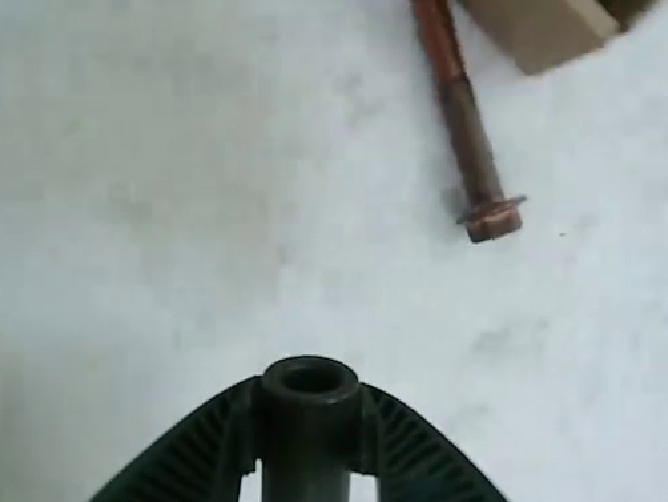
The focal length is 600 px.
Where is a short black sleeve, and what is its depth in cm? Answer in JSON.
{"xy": [306, 482], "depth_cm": 12.0}
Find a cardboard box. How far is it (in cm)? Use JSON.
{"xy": [548, 21], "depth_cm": 14.5}
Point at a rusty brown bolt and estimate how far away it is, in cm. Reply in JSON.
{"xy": [462, 123], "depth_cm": 17.4}
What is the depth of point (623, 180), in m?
0.190
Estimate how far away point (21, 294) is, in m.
0.170
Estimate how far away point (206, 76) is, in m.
0.169
